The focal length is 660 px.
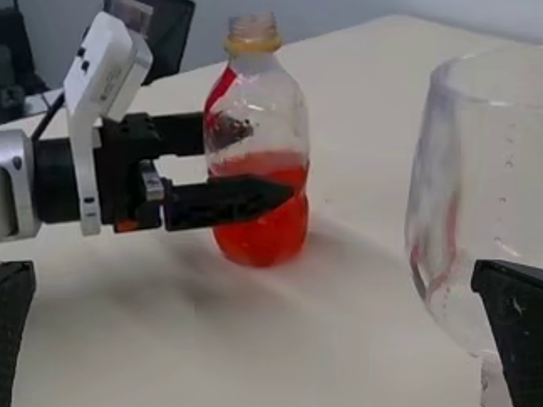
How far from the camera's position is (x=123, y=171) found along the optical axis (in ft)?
1.188

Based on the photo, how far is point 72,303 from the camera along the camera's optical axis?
0.400 metres

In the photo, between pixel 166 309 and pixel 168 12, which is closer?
pixel 166 309

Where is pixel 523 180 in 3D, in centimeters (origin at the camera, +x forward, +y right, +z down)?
(18.2, 6.6, -0.6)

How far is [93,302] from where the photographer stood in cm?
40.2

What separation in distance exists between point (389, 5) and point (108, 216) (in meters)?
0.701

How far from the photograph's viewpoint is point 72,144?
341mm

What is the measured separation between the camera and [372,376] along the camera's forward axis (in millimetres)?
344

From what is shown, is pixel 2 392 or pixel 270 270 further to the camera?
pixel 270 270

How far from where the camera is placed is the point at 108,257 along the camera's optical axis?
0.448m

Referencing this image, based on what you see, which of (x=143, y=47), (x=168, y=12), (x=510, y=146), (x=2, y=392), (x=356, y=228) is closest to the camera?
(x=2, y=392)

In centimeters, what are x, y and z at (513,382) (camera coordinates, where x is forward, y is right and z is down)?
(9.9, 3.5, 2.6)

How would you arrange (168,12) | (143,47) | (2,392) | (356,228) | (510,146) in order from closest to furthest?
(2,392), (510,146), (143,47), (356,228), (168,12)

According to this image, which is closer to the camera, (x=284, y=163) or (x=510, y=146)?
(x=510, y=146)

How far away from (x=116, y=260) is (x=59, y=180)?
10.6 cm

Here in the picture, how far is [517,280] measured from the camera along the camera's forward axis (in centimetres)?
9.8

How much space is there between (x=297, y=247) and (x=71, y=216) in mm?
151

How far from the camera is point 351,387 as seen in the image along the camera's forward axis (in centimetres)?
33.7

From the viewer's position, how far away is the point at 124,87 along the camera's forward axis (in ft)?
1.136

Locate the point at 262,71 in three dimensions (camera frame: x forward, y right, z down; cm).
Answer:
(37.9, -0.6, -7.5)

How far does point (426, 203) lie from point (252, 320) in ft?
0.652

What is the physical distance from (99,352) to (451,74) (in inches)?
9.62

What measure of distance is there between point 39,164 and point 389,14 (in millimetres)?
716
